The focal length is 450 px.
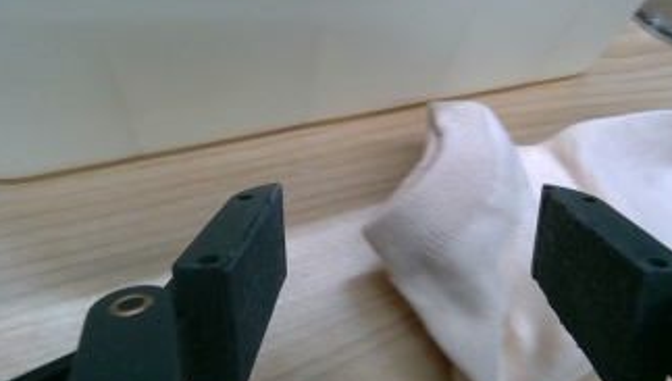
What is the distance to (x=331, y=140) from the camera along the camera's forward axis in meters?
0.176

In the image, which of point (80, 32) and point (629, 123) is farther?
point (629, 123)

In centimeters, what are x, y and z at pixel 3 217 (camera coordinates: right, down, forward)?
(-9.8, 0.8, 14.0)

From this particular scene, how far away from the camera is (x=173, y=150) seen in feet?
0.532

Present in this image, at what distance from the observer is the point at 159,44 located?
0.397ft

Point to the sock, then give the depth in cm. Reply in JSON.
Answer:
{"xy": [656, 182], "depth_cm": 17.3}

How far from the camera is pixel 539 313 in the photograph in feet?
0.456

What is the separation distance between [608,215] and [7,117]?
0.145 meters

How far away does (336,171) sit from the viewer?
168mm

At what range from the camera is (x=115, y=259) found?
0.451 feet

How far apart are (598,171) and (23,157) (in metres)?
0.194

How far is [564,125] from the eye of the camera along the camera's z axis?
20.4 cm

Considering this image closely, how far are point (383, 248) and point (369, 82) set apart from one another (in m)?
0.067

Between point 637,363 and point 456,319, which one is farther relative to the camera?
point 456,319

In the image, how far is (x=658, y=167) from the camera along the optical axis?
0.576 feet

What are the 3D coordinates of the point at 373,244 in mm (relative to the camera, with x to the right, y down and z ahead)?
(11, 16, 131)

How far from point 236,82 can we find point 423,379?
0.106 metres

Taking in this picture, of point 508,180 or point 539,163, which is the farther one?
point 539,163
